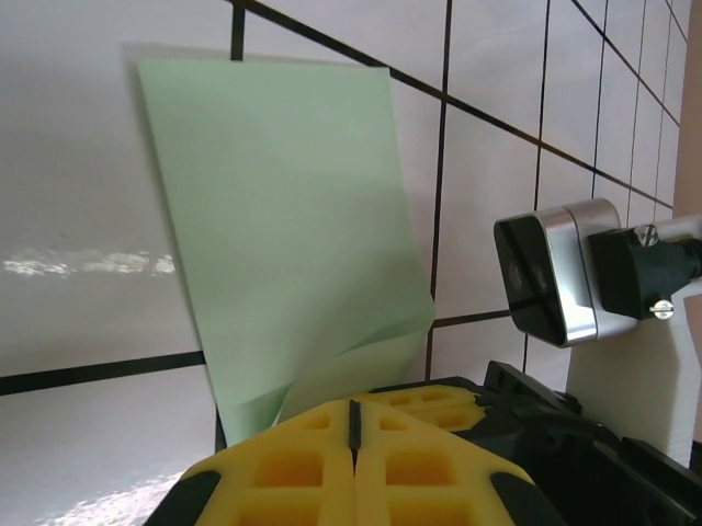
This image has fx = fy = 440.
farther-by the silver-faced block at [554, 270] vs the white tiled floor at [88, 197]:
2.6 cm
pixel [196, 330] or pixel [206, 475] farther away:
Pixel [196, 330]
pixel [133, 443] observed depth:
10.9 cm
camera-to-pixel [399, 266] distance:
17.6 cm
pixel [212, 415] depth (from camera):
12.3 cm
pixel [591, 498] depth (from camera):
11.7 cm
